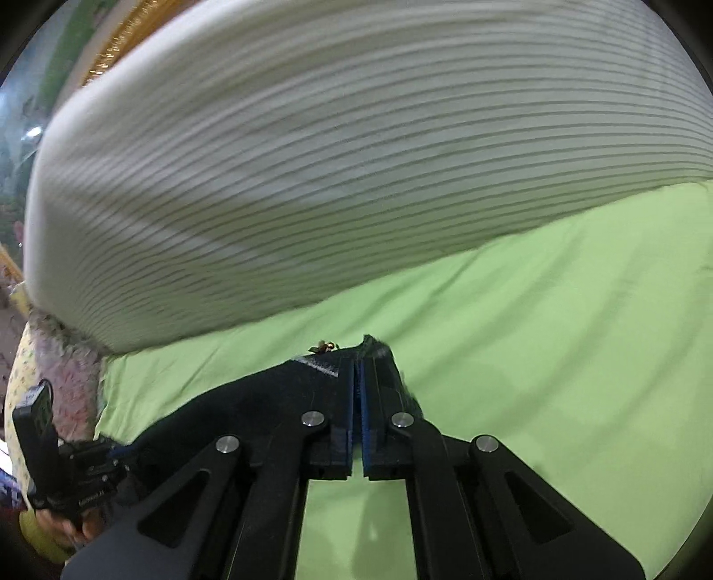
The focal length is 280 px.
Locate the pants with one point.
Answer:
[250,410]

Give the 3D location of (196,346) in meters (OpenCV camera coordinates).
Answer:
(-0.213, 0.073, 0.328)

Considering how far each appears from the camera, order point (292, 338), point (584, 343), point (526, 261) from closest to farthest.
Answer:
1. point (584, 343)
2. point (526, 261)
3. point (292, 338)

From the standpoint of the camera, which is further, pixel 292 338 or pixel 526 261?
pixel 292 338

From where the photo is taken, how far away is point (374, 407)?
0.085m

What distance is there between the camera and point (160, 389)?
33.3cm

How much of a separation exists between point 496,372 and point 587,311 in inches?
3.64

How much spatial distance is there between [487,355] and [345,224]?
152 millimetres

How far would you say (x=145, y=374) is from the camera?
0.368 m

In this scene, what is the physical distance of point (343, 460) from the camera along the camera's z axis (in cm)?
6.6

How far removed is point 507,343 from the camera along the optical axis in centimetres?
17.9

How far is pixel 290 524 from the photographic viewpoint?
4.2 cm

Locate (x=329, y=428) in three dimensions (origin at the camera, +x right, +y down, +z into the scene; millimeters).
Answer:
(-7, 41, 76)

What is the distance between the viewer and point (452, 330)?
8.03 inches

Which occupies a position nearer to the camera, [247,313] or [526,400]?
[526,400]

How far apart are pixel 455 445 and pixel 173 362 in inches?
16.12

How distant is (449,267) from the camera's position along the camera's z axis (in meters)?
0.232

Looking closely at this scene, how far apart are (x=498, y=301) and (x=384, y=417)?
162mm
